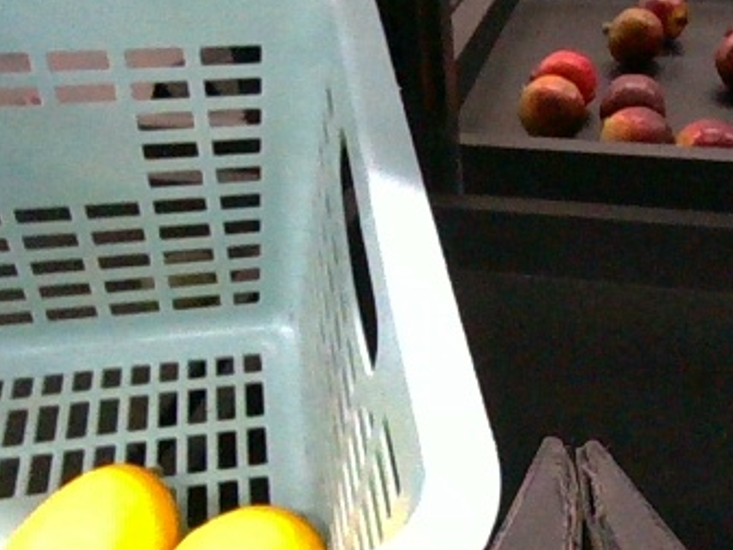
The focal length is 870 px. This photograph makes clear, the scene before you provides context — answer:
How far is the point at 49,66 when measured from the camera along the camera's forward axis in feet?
1.232

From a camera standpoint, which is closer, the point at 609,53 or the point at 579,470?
the point at 579,470

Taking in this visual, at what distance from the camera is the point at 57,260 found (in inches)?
17.64

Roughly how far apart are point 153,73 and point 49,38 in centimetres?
4.1

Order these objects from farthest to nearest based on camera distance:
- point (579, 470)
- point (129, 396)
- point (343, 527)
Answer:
point (129, 396) > point (343, 527) > point (579, 470)

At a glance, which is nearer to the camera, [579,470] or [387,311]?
[579,470]

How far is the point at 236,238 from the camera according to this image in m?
0.436

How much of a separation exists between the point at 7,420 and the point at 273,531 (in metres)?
0.174

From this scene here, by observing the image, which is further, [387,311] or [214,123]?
[214,123]

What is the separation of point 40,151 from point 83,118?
25mm

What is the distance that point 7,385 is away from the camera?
45.4 centimetres

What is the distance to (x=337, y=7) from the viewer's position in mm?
347

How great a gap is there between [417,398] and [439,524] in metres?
0.035

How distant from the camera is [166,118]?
396 millimetres

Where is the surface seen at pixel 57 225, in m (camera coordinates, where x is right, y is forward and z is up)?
(-0.139, 0.421, 0.022)

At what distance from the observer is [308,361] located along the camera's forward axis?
41.9 centimetres

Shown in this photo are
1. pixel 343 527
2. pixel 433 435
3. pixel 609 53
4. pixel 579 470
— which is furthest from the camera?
pixel 609 53

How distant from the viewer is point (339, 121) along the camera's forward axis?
0.330 metres

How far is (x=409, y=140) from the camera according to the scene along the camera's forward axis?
0.946 feet

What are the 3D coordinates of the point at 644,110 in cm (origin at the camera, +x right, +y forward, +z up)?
(30.5, 92.5, 18.2)

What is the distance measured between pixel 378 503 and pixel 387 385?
0.039 m

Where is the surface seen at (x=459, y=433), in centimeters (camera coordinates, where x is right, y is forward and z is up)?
(2.2, 20.1, -3.7)

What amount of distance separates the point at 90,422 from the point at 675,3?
104.9cm
